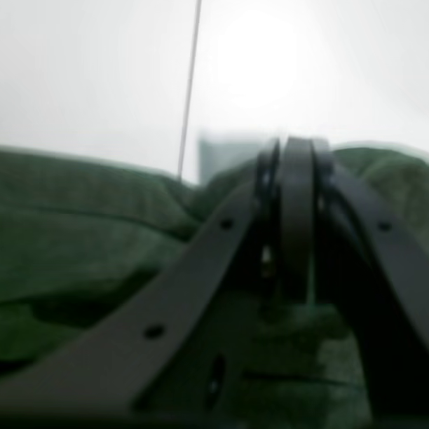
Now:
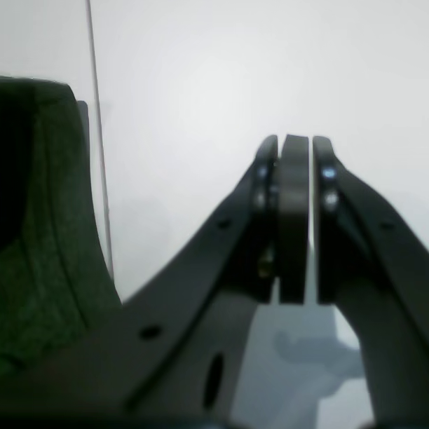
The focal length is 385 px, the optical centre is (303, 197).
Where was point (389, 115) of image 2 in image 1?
out of view
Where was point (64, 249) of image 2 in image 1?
hidden
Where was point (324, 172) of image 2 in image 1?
on the gripper
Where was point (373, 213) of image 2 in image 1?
on the gripper
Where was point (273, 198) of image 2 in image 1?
on the gripper
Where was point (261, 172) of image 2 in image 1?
on the gripper
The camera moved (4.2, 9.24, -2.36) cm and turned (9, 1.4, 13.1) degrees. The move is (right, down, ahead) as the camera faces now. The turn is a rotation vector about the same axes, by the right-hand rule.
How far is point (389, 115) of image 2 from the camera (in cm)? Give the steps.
Same point in image 1: out of view, so can't triangulate
Depth by eye ≈ 21.3 cm
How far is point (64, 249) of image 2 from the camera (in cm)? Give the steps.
Same point in image 1: hidden, so can't triangulate
Depth by eye ≈ 16.7 cm
